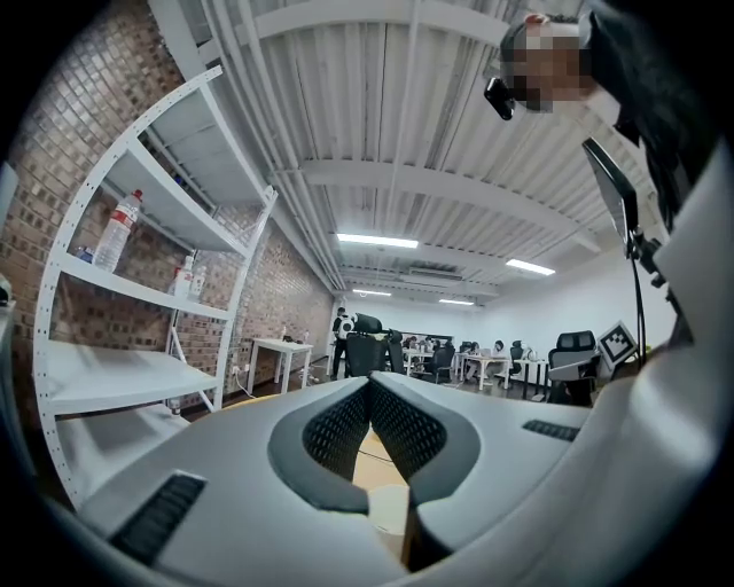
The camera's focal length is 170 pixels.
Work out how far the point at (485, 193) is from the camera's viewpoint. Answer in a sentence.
I'd estimate 1.64 m.

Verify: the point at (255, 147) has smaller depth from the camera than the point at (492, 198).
Yes

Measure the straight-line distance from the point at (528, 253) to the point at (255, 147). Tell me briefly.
Roughly 4.71 m in a straight line.

